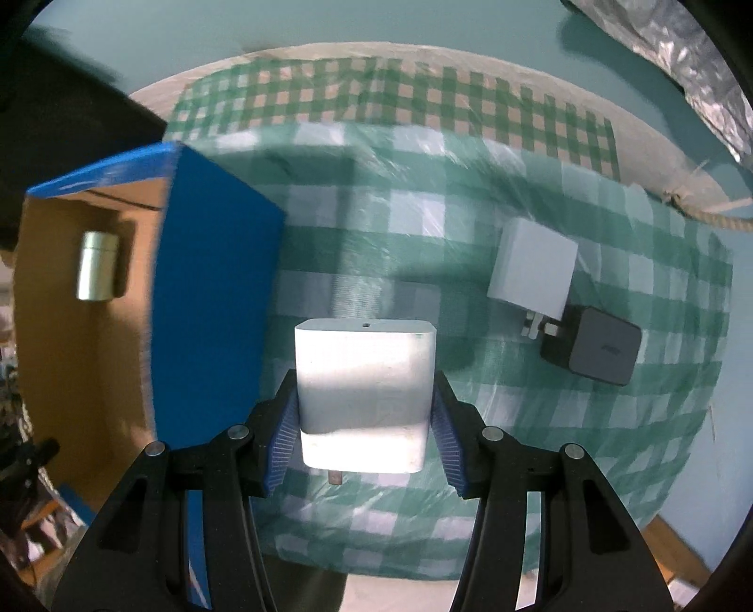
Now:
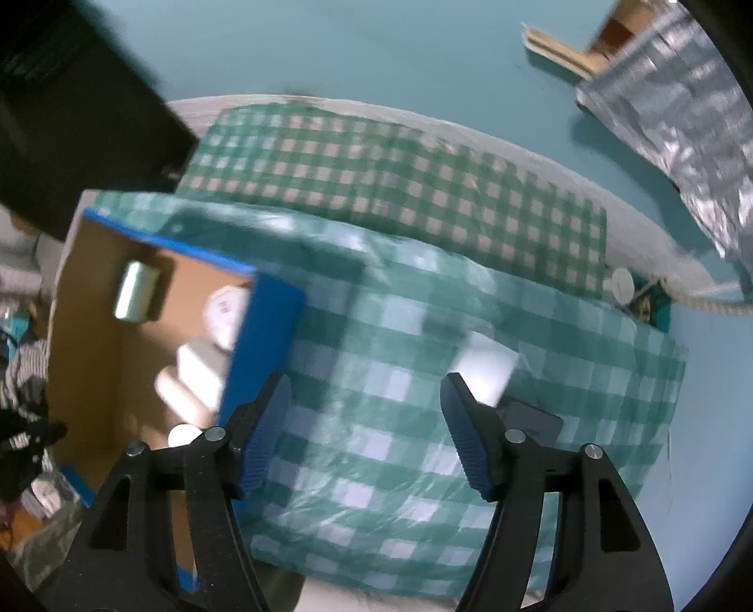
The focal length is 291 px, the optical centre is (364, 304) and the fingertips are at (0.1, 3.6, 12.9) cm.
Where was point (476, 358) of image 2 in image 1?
[525, 255]
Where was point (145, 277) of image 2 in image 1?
[104, 246]
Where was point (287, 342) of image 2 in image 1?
[271, 276]
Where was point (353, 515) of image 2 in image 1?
[392, 496]
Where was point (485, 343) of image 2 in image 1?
[535, 233]
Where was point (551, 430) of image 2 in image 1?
[633, 344]
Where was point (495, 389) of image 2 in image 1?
[557, 296]
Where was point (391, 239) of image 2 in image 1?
[383, 126]
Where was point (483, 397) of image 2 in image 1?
[544, 308]
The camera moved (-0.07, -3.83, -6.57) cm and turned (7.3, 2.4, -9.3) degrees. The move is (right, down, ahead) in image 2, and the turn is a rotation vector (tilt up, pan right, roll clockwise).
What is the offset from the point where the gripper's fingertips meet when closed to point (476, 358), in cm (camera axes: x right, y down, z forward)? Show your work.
Same point in image 1: (525, 255)
Lens distortion: too large to triangulate
Depth by eye ≈ 21.5 cm
Right of the camera ≈ 8.8 cm
Down from the camera ≈ 4.3 cm
Offset = (right, down, depth) − fingertips = (8.8, 4.3, 21.5) − (0.1, 3.6, 12.9) = (8.7, 0.7, 8.6) cm
Between the fingers? no
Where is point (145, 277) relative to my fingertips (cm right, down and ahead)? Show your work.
Same point in image 1: (104, 246)
Lens distortion: too large to triangulate
Depth by eye ≈ 23.4 cm
Right of the camera ≈ -22.4 cm
Down from the camera ≈ -2.8 cm
Offset = (right, down, depth) − fingertips = (-22.4, -2.8, 23.4) − (0.1, 3.6, 12.9) = (-22.5, -6.4, 10.5) cm
Between the fingers? no
